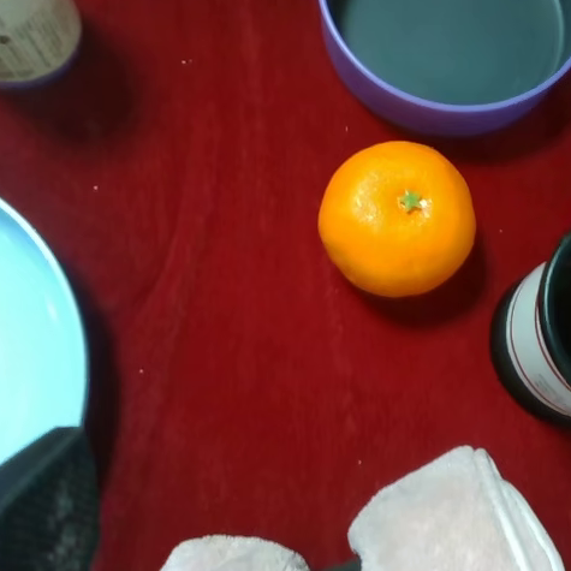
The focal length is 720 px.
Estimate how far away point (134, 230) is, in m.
0.371
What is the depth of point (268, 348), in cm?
36.3
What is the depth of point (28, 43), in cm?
34.5
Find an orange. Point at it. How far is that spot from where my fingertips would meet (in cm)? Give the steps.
Where the fingertips would meet: pixel (380, 473), depth ~ 12.0 cm
Orange: pixel (396, 221), depth ~ 32.6 cm
Forward = object depth - fingertip depth = 32.6 - 12.0 = 20.6 cm
Right of the fingertips ~ 1.5 cm
Down from the fingertips ~ -6.0 cm
Straight-line distance = sqrt(forward**2 + right**2 + down**2) = sqrt(20.6**2 + 1.5**2 + (-6.0)**2) = 21.5 cm
